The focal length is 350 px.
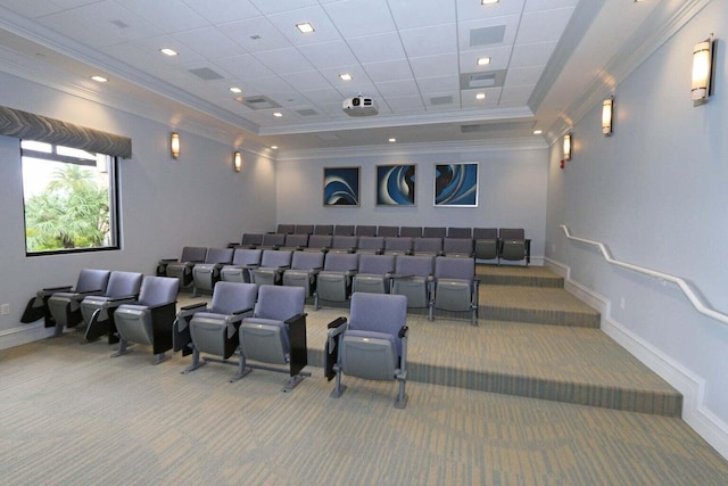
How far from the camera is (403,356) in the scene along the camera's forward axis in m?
3.31

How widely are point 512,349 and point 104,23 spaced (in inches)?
245

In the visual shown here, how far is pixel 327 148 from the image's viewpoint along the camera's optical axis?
10523mm

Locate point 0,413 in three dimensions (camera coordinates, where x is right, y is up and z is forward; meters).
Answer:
(-3.18, -1.49, 3.07)

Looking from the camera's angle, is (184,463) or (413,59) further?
(413,59)

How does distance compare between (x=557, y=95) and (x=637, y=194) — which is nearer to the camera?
(x=637, y=194)

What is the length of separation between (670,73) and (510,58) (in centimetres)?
201

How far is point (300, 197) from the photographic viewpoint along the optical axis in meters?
11.0

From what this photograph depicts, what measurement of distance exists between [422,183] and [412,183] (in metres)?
0.29

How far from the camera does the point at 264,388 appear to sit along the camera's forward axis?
11.8 feet

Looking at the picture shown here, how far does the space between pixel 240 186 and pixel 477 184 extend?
6.37 metres

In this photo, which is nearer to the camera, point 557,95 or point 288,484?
point 288,484

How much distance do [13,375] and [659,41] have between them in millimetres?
7732

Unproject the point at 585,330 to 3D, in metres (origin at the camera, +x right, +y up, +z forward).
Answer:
(3.04, -1.20, 4.81)

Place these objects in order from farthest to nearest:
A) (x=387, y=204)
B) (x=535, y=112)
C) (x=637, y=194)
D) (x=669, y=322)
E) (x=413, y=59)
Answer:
(x=387, y=204)
(x=535, y=112)
(x=413, y=59)
(x=637, y=194)
(x=669, y=322)

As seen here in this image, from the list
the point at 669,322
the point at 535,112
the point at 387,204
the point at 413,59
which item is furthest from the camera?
the point at 387,204

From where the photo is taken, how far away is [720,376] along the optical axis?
8.64ft

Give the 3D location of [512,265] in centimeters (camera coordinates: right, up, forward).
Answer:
(368, -56, 868)

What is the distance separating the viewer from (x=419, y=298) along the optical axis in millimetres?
5160

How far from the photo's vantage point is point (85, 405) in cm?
322

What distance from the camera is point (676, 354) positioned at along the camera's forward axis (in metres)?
3.20

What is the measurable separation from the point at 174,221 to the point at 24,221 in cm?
253

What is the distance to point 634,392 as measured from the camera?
10.4 feet
